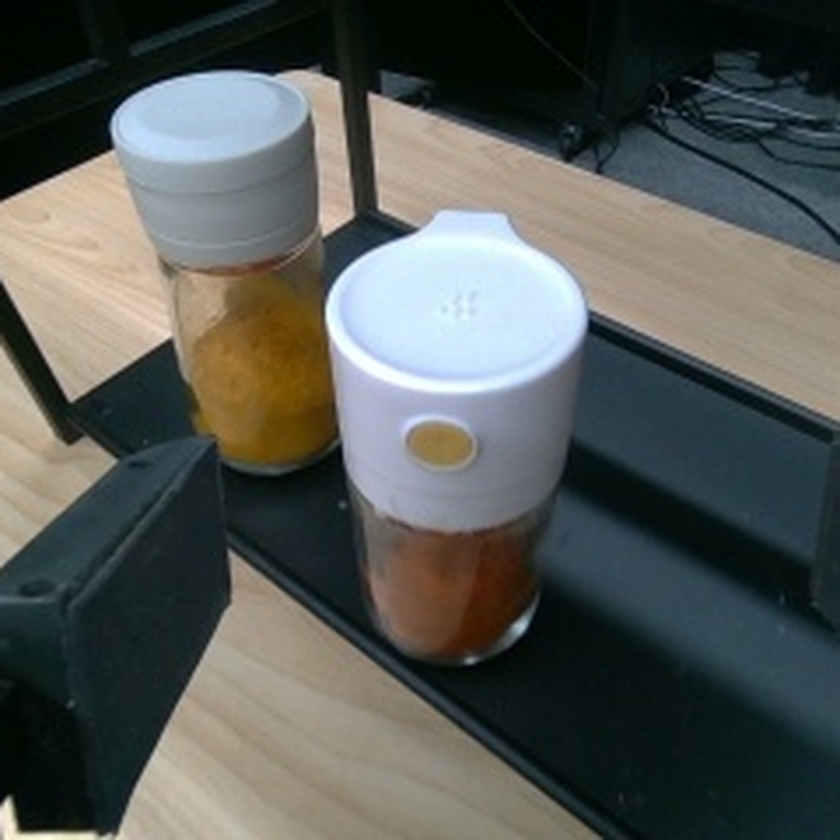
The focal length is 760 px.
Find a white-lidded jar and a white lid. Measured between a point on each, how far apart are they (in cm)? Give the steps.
White-lidded jar: at (215, 131), depth ≈ 20.9 cm
White lid: at (456, 309), depth ≈ 17.2 cm
Gap in the image plane ≈ 8.6 cm
Depth gap = 20.9 - 17.2 = 3.7 cm
Total distance = √(gap in the image plane² + depth gap²) = √(8.6² + 3.7²) = 9.4 cm
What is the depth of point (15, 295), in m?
0.405
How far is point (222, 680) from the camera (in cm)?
26.1
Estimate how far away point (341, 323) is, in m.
0.167
